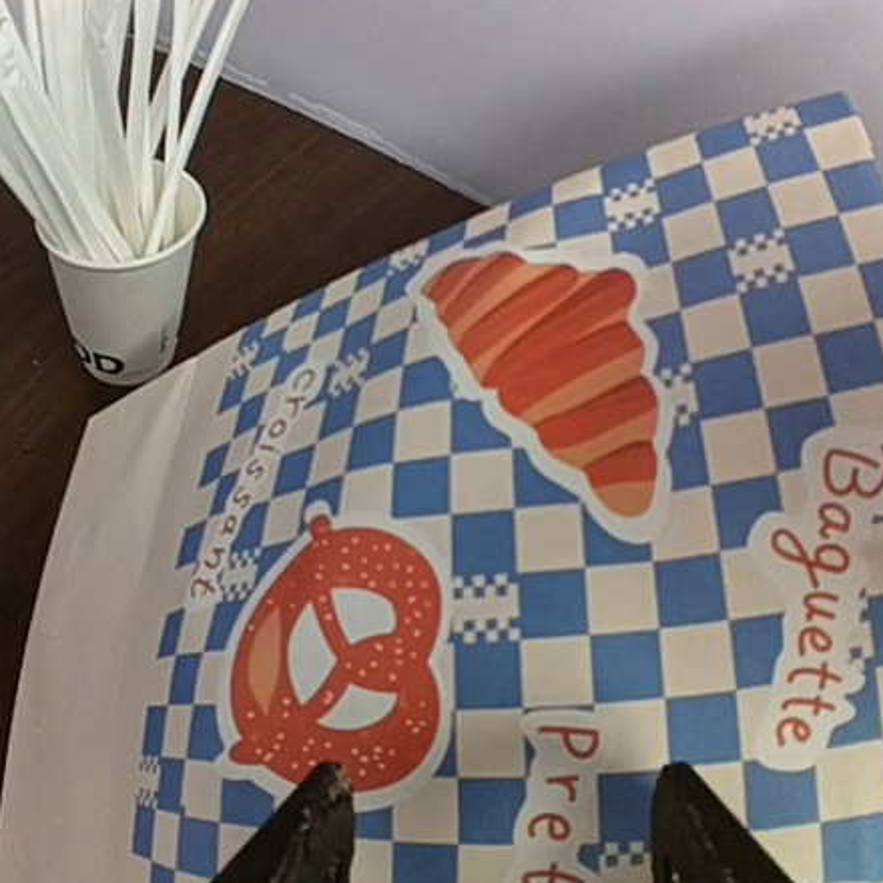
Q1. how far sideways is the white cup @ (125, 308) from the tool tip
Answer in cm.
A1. Left: 18.8 cm

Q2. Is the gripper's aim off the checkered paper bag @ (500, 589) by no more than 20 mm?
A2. Yes

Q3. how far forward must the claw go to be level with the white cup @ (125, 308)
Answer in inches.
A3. 9.2 in

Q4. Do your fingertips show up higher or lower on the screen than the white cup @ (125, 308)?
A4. Lower

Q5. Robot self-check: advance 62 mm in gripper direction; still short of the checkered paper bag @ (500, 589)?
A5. No

